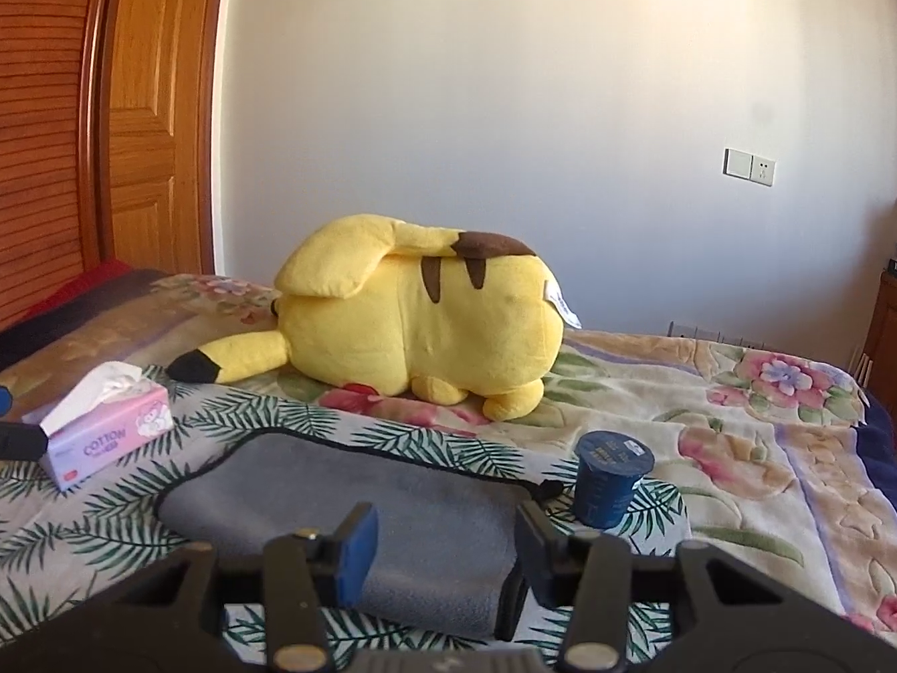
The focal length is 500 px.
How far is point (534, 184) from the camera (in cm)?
145.2
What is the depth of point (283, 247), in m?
1.80
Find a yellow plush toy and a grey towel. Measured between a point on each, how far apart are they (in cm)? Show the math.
Yellow plush toy: pixel (392, 306), depth ≈ 61.2 cm
Grey towel: pixel (444, 572), depth ≈ 33.4 cm
Gap in the image plane ≈ 24.7 cm
Depth gap = 61.2 - 33.4 = 27.8 cm
Distance = √(gap in the image plane² + depth gap²) = √(24.7² + 27.8²) = 37.2 cm
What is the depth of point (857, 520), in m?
0.43
